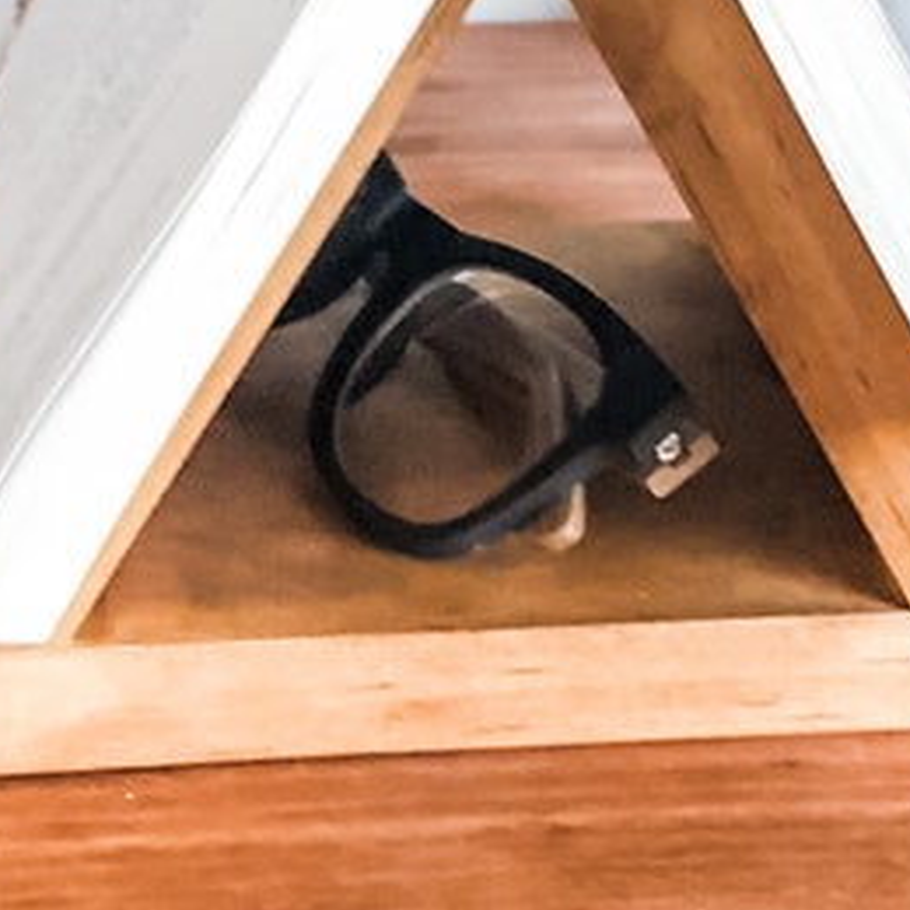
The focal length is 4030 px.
Quick one: depth of the triangular wooden stand at <582, 621> (m)? Reply in plain English. -> Looks like 0.532 m.
How far from the camera would you say the black eyeglasses at <477, 383> is (m)? Reply in plain English. -> I'd estimate 0.576 m.
Report the depth value at the spot at <610, 719>. In m, please. Reply in plain English. -> The spot at <610, 719> sits about 0.530 m away.
Please compute the straight-line distance between the triangular wooden stand at <582, 621> and the spot at <866, 624>. In m, please. Reply in plain English. -> I get 0.038 m.
